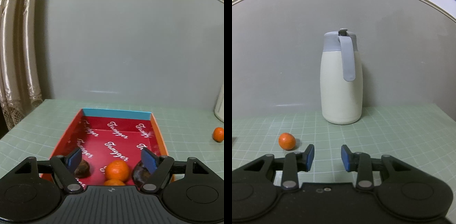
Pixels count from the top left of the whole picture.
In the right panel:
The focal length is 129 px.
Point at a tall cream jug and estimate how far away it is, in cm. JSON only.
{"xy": [341, 86], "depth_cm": 32.0}
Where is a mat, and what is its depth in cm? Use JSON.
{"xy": [400, 138], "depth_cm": 29.9}
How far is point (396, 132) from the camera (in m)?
0.32
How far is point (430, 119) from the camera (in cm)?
35.7
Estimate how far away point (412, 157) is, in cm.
23.1
